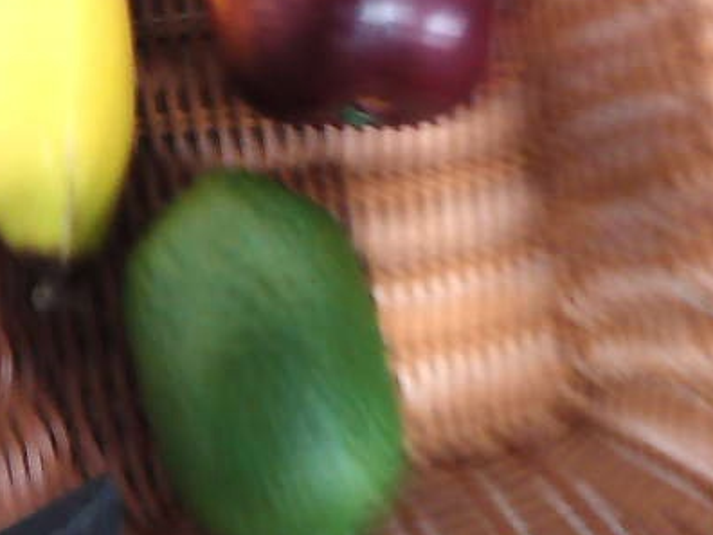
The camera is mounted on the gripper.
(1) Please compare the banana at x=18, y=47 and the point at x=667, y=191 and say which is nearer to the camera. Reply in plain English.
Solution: Of the banana at x=18, y=47 and the point at x=667, y=191, the camera is closer to the banana at x=18, y=47.
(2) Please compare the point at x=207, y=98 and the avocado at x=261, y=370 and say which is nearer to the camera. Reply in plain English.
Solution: Of the point at x=207, y=98 and the avocado at x=261, y=370, the camera is closer to the avocado at x=261, y=370.
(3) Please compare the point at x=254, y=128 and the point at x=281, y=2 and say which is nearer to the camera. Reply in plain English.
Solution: Of the point at x=254, y=128 and the point at x=281, y=2, the camera is closer to the point at x=281, y=2.
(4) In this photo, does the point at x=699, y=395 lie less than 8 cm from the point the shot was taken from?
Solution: Nope
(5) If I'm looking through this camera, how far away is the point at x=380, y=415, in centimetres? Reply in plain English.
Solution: The point at x=380, y=415 is at a depth of 16 cm.
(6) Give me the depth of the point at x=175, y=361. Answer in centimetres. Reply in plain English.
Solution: Along the camera's viewing axis, the point at x=175, y=361 is 16 cm out.
